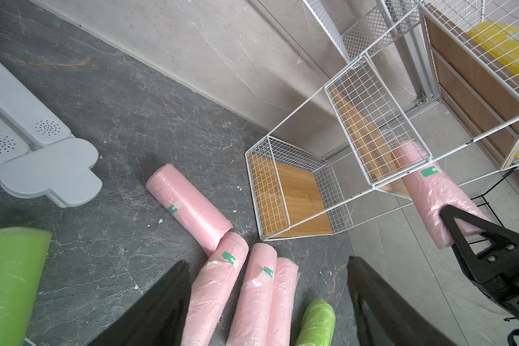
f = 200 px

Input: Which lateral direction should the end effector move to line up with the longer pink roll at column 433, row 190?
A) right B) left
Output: A
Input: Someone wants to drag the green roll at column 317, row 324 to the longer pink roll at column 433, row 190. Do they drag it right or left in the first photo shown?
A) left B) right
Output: B
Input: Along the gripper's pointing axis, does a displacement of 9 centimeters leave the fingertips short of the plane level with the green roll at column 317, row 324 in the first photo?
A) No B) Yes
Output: B
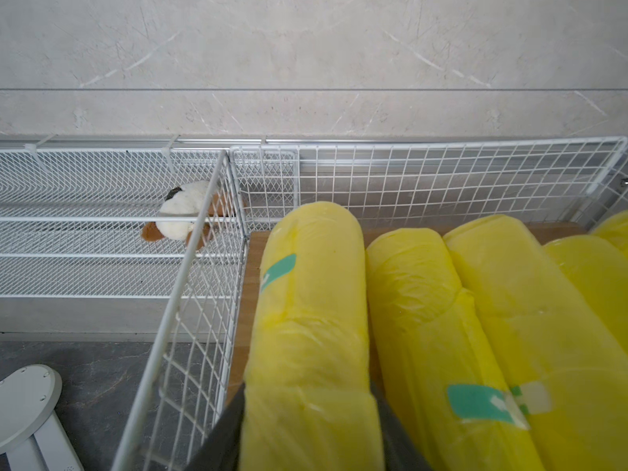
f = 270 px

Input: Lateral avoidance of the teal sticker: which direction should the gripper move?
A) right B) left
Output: B
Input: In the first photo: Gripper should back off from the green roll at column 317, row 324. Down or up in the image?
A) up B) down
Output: A
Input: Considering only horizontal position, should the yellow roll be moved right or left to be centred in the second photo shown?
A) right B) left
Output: B
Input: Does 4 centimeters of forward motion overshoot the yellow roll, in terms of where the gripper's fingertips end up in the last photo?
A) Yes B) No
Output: A
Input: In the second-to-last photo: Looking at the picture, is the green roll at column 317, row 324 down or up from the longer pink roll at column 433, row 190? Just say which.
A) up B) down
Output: B
